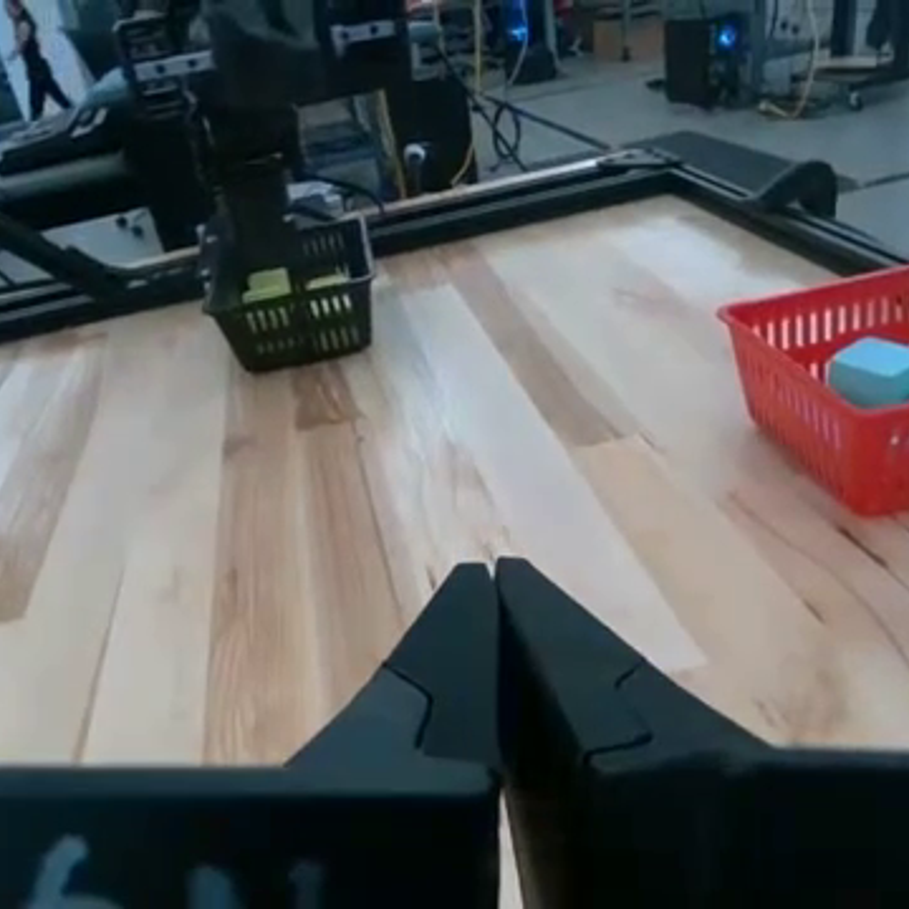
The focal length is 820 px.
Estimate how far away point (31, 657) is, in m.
0.341
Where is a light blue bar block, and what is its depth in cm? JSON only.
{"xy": [877, 369], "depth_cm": 35.2}
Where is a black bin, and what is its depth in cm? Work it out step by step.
Location: (309, 326)
Edge pixels: (209, 315), (372, 282)
Apparent size = sqrt((372 - 209)**2 + (315 - 282)**2) = 166 px
Physical size ~ 10.6 cm
Distance = focal length * physical size / apparent size = 820 * 10.6 / 166 = 52.4 cm
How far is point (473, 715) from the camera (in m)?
0.068
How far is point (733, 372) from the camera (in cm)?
44.0
